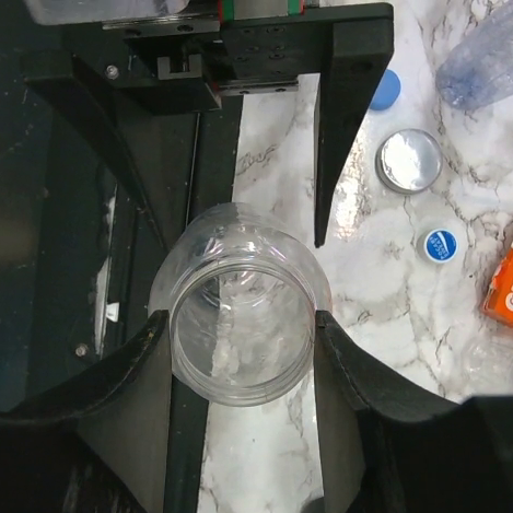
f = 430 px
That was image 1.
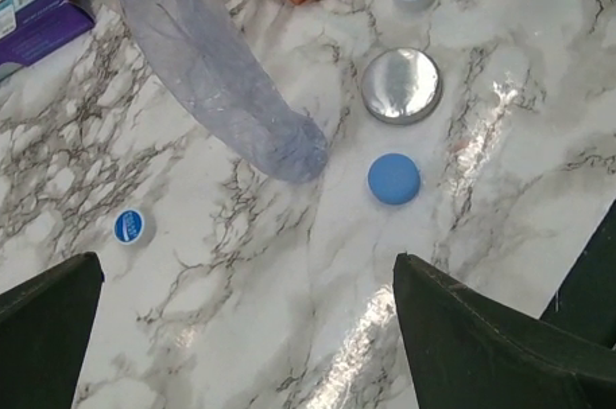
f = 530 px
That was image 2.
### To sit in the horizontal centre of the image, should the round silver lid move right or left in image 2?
left

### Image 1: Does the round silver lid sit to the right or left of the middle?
right

